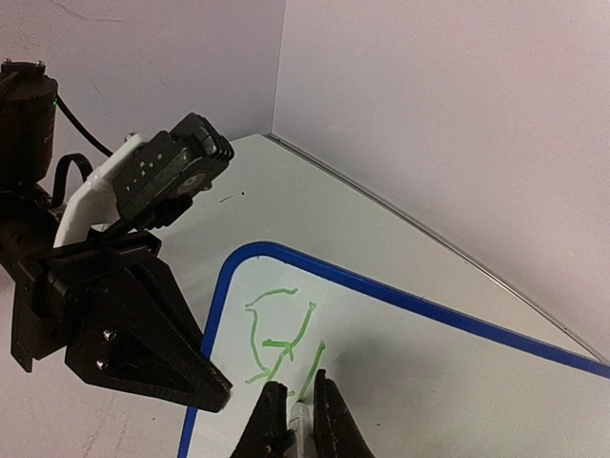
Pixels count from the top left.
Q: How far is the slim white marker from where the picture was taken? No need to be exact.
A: 0.08 m.
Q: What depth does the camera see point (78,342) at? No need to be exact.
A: 0.13 m.
